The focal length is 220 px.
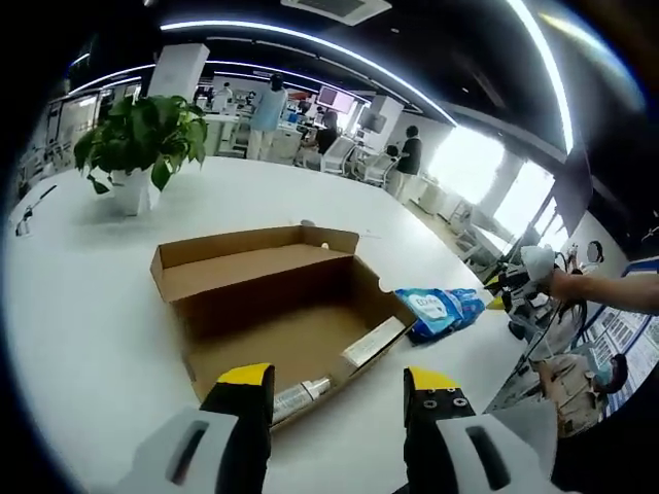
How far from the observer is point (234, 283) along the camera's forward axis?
0.226 metres

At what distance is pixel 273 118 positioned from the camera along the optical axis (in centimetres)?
203.1

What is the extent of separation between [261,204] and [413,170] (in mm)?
2934

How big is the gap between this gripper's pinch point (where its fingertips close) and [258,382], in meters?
0.053

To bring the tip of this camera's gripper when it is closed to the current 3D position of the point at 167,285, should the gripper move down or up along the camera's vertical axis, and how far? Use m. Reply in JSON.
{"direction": "up", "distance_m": 0.026}

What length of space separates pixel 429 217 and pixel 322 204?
143.47 inches

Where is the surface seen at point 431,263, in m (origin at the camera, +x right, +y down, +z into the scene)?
(0.310, -0.006, 0.679)

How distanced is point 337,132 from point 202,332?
2809 mm

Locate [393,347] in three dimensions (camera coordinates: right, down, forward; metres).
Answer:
(0.097, 0.144, 0.356)

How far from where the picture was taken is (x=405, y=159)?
2.806 m

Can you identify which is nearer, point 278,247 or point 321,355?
point 321,355

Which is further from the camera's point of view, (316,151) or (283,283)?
(316,151)

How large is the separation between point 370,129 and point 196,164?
10.639 feet

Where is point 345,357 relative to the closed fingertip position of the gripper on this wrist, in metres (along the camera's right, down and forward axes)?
(0.010, 0.057, 0.114)

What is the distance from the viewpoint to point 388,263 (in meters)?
0.566

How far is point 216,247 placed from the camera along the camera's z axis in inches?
12.83

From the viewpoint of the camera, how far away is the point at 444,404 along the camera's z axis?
2.65 inches

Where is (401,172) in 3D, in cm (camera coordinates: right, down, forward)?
(92.5, -138.7, 292.9)

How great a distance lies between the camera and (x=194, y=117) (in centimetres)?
34.3

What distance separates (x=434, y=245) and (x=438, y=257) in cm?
10.1

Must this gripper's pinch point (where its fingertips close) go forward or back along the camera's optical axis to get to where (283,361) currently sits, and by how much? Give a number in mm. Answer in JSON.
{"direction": "forward", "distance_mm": 138}

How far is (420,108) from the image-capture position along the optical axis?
394.5cm

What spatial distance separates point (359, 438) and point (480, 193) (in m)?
4.584

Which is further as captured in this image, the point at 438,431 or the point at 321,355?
the point at 321,355

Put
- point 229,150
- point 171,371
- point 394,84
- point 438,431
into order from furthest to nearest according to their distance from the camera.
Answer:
point 394,84 → point 229,150 → point 171,371 → point 438,431

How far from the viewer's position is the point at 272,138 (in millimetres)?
2237

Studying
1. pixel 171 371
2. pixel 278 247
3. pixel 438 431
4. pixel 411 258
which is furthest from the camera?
pixel 411 258
